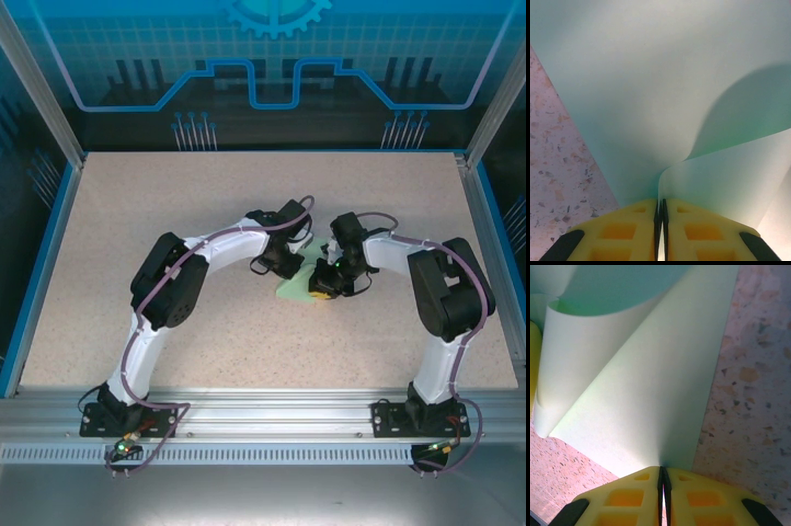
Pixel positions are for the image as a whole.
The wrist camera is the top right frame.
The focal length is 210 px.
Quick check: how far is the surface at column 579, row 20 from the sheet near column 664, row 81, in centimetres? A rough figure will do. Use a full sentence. The distance of the surface at column 579, row 20 from the sheet near column 664, row 81 is about 4 cm.
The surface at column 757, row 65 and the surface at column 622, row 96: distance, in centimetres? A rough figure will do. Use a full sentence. Measured point to point, the surface at column 757, row 65 and the surface at column 622, row 96 are 6 cm apart.
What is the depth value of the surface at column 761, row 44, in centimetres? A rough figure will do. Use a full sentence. Looking through the camera, the surface at column 761, row 44 is about 8 cm away.
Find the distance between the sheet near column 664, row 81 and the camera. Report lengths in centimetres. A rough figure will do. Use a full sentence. The z-distance from the camera to the sheet near column 664, row 81 is 8 cm.
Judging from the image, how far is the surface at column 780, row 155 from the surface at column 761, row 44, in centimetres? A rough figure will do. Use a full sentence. A string stretched from the surface at column 780, row 155 to the surface at column 761, row 44 would measure 5 cm.
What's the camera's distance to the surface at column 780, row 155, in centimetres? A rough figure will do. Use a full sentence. The surface at column 780, row 155 sits 9 cm from the camera.
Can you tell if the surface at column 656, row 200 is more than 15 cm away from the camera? Nope
